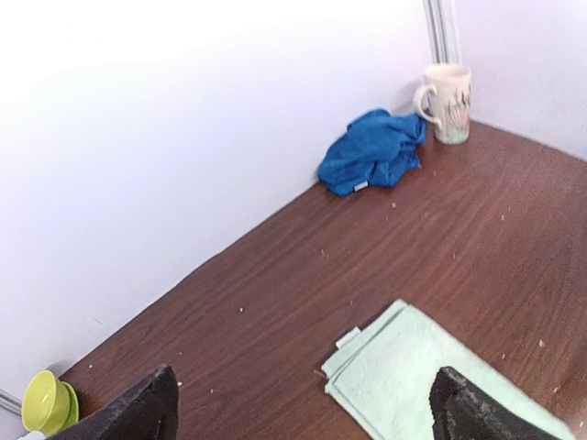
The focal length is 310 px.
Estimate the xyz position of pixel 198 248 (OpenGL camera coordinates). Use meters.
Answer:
(-0.173, -0.033, -0.498)

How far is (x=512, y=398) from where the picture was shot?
21.5 centimetres

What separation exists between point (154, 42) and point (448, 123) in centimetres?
50.6

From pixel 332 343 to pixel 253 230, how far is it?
26.1 cm

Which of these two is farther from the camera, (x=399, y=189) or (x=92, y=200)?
(x=399, y=189)

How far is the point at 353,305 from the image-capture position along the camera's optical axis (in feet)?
1.22

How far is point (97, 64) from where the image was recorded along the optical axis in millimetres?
291

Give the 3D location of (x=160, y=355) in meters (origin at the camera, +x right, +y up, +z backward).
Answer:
(-0.209, -0.187, -0.400)

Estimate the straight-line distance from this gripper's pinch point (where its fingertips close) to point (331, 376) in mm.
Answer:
235

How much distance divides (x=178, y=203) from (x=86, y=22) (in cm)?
29.6

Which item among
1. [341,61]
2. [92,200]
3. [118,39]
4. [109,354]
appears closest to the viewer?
[118,39]

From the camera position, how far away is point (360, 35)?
48.4 centimetres

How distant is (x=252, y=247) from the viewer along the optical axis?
0.51m

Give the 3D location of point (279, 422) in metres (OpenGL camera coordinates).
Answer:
(-0.024, -0.211, -0.292)

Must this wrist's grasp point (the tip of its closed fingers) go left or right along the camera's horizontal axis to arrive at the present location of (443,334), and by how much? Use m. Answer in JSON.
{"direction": "right", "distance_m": 0.149}

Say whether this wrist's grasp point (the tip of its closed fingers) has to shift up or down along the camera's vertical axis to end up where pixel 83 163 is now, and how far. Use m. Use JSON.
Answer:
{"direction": "up", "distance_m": 0.140}

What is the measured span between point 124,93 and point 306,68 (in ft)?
0.94

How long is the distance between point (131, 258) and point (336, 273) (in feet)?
1.03

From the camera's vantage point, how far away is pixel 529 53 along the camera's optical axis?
1.389 ft

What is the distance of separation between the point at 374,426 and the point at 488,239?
11.12 inches

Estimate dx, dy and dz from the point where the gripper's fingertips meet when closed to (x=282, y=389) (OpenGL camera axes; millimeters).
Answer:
(-23, -130, -227)

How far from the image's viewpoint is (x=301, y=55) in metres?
0.45

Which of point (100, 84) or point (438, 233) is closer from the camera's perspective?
point (100, 84)

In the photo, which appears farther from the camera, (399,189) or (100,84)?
(399,189)

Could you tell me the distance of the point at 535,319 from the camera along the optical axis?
0.27m

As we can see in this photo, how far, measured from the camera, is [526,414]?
0.20m

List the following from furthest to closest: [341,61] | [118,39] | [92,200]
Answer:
[341,61], [92,200], [118,39]
